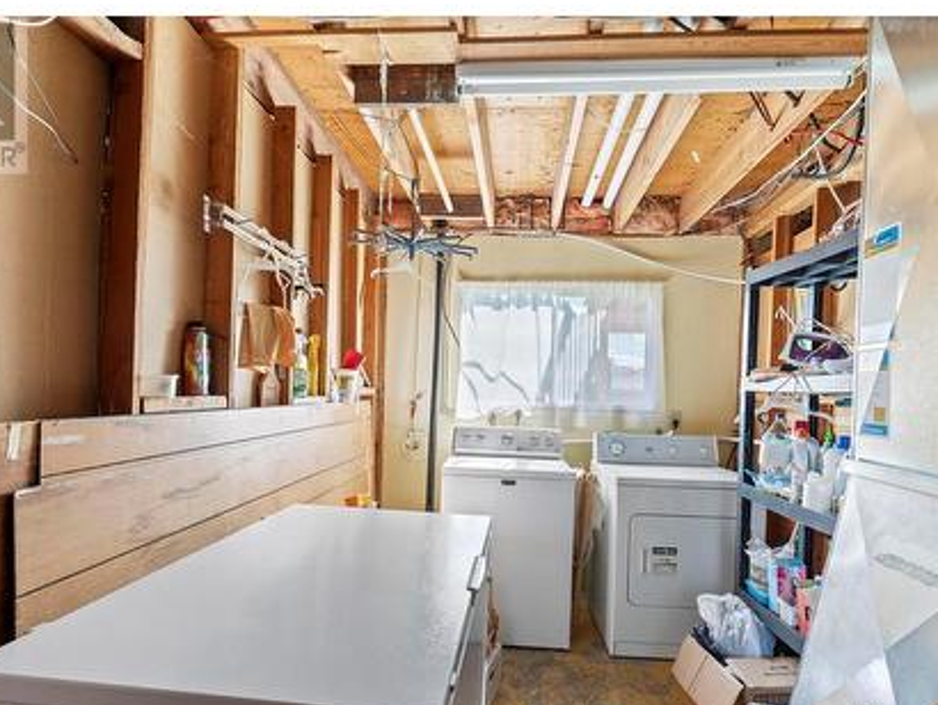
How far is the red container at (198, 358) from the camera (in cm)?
172.5
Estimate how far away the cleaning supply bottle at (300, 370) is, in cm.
244.3
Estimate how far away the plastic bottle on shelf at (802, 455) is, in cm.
209.7
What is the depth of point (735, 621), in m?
2.29
